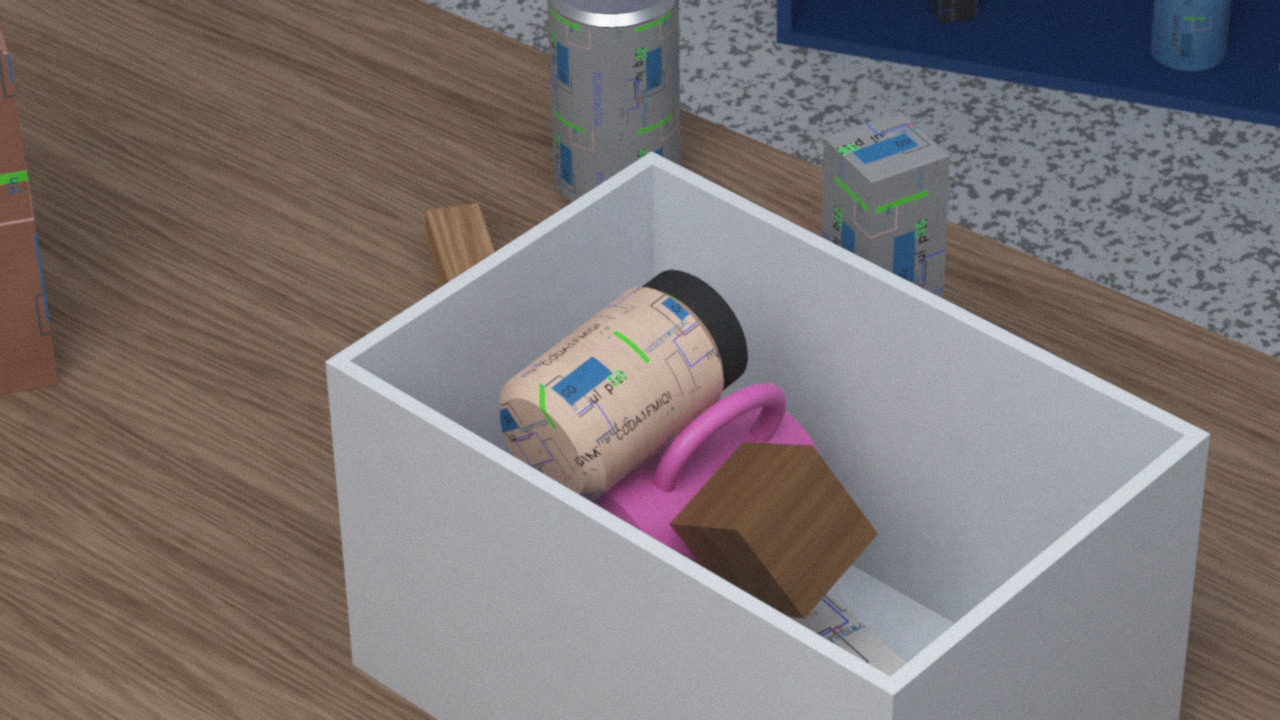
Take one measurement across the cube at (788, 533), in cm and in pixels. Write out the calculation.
Real size ≈ 6.9 cm
Edge pixels: (717, 470), (838, 579)
Apparent size = √((838 - 717)² + (579 - 470)²) = 163 px
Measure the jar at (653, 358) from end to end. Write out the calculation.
Real size ≈ 10.7 cm
Edge pixels: (524, 462), (725, 301)
Apparent size = √((725 - 524)² + (462 - 301)²) = 258 px
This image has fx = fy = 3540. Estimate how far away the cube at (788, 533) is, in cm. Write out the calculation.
Distance = focal length × real size / apparent size = 3540 × 6.9 / 163 = 149.9 cm
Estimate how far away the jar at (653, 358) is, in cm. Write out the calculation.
Distance = focal length × real size / apparent size = 3540 × 10.7 / 258 = 146.8 cm
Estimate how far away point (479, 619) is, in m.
1.468
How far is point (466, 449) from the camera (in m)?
1.413
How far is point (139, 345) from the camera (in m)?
1.743
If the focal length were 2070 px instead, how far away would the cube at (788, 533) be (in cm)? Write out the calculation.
Distance = focal length × real size / apparent size = 2070 × 6.9 / 163 = 87.6 cm
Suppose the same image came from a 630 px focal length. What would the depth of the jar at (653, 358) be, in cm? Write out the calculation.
Distance = focal length × real size / apparent size = 630 × 10.7 / 258 = 26.1 cm
